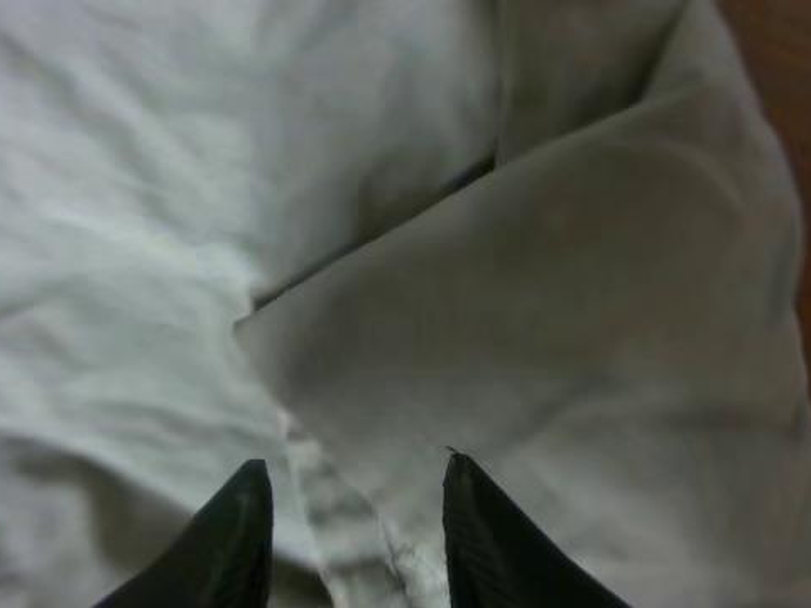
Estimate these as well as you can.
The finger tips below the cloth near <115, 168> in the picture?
Yep.
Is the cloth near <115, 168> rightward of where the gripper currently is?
Nope.
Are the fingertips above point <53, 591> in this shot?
Yep.
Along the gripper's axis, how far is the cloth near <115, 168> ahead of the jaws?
~2.8 inches.
